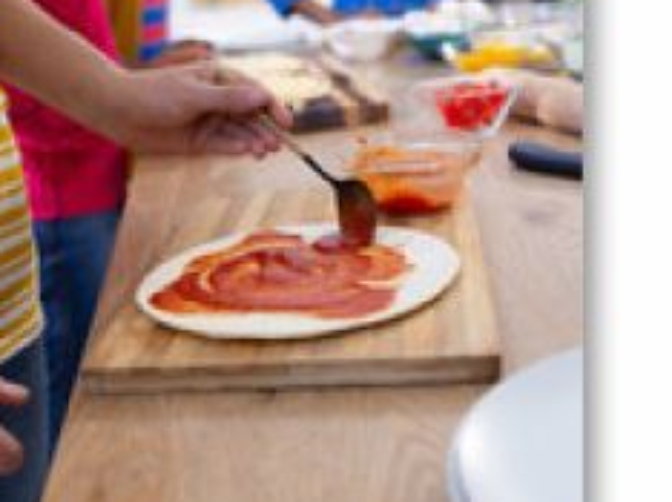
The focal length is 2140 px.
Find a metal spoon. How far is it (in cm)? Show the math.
Position in the image: (343, 190)
Edge pixels: (268, 116), (374, 233)
Apparent size = √((374 − 268)² + (233 − 116)²) = 158 px
Physical size ≈ 13.6 cm
Depth = focal length × physical size / apparent size = 2140 × 13.6 / 158 = 184.2 cm
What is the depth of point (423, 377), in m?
1.590
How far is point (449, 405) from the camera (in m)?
1.563
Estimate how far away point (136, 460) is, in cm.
153.7
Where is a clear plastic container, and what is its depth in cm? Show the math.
Position in the image: (412, 173)
Edge pixels: (346, 167), (466, 173)
Apparent size = √((466 − 346)² + (173 − 167)²) = 120 px
Physical size ≈ 10.7 cm
Depth = focal length × physical size / apparent size = 2140 × 10.7 / 120 = 190.8 cm
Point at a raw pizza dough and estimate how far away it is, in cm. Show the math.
Position in the image: (302, 325)
Edge pixels: (142, 308), (458, 271)
Apparent size = √((458 − 142)² + (308 − 271)²) = 318 px
Physical size ≈ 25.4 cm
Depth = focal length × physical size / apparent size = 2140 × 25.4 / 318 = 170.9 cm
